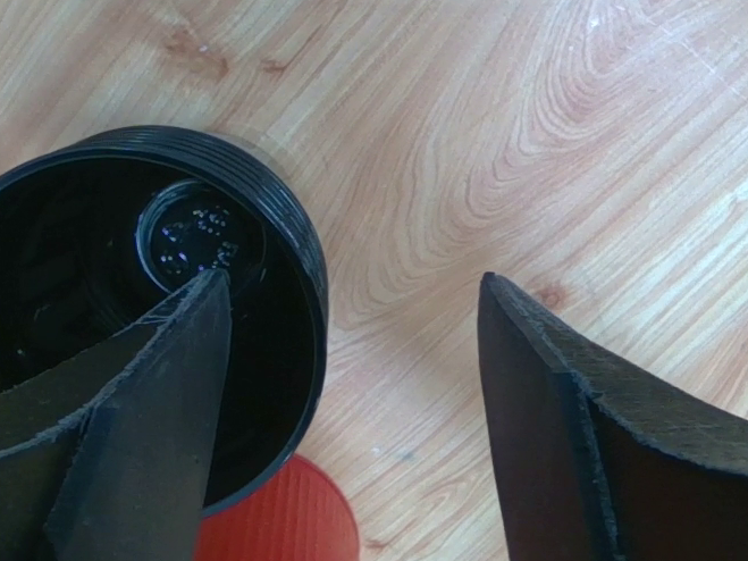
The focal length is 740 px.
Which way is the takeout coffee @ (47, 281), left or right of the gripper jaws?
left
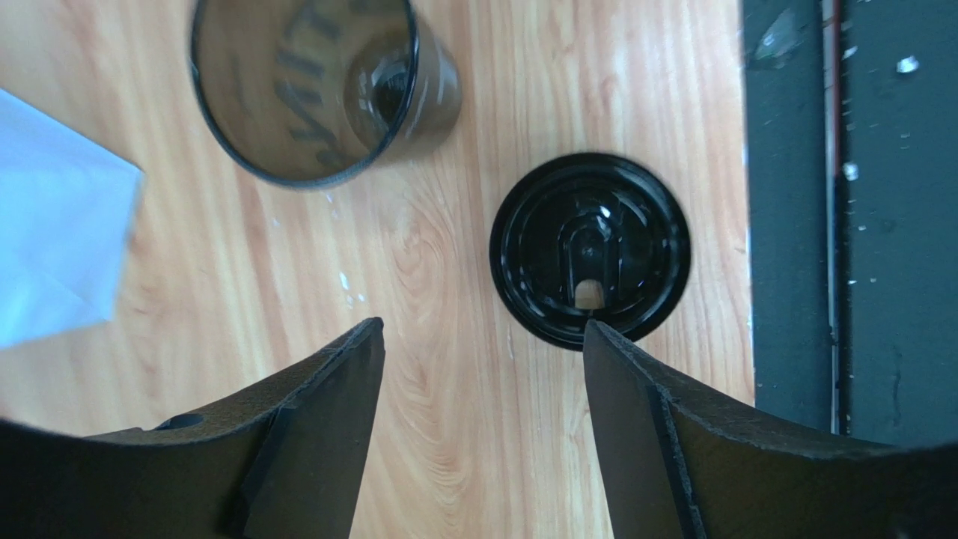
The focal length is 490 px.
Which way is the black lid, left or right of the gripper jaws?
right
